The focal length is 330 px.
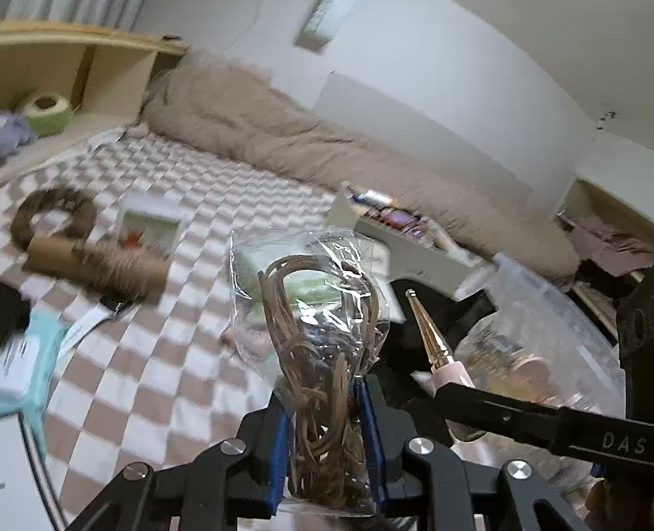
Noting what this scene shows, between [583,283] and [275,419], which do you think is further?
[583,283]

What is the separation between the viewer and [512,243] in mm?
1149

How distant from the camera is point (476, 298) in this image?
17.69 inches

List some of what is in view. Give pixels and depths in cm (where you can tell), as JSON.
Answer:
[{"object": "beige duvet", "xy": [328, 146], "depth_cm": 105.5}, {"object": "cardboard tube", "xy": [95, 264], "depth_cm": 30.3}, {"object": "brown ring", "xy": [55, 217]}, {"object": "teal pack", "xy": [5, 379]}, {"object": "bed", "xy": [158, 363], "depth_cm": 29.2}]

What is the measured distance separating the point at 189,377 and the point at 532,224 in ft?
5.010

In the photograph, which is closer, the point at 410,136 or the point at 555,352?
the point at 555,352

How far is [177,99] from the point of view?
0.852m

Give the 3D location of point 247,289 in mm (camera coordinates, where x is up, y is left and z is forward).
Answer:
(-9, 30, 121)

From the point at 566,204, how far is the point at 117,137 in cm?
202.3

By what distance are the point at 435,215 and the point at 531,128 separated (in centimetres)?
82.0

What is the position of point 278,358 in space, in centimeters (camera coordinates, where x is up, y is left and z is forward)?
(-3.1, 1.6, 10.4)

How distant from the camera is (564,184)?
55.55 inches

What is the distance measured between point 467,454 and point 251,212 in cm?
61.6

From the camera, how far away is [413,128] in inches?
49.76

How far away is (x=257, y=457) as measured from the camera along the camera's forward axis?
7.0cm

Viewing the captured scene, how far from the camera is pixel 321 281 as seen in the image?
0.124 metres

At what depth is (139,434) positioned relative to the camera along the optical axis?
215 millimetres

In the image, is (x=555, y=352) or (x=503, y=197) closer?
(x=555, y=352)
